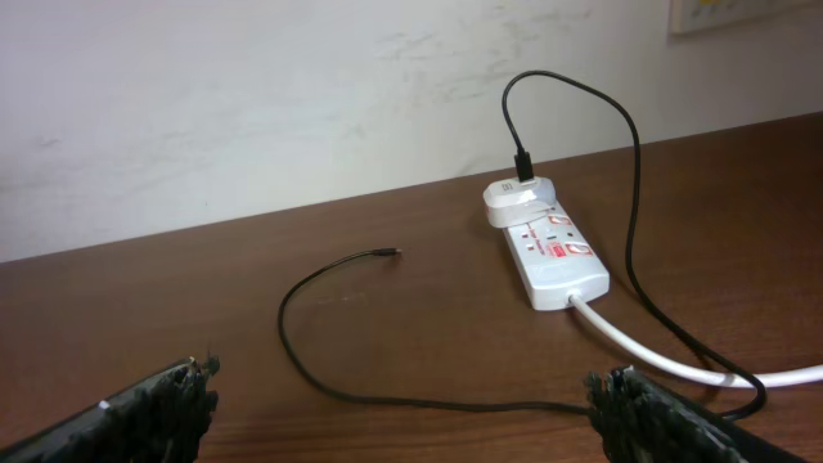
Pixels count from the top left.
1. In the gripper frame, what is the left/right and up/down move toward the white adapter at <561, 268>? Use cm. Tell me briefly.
It's 12.8 cm right and 10.5 cm down.
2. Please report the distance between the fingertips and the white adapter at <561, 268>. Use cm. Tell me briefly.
The gap is 28.9 cm.
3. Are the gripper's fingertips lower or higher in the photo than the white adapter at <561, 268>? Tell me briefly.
The gripper's fingertips are lower in the photo.
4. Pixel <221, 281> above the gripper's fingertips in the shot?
Yes.
